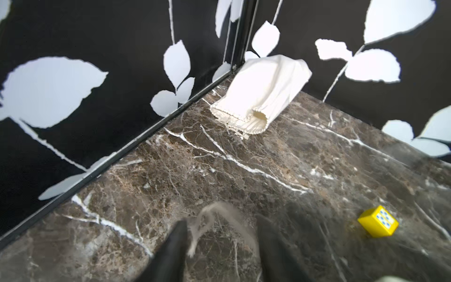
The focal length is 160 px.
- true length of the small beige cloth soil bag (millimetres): 195
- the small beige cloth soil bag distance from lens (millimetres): 320
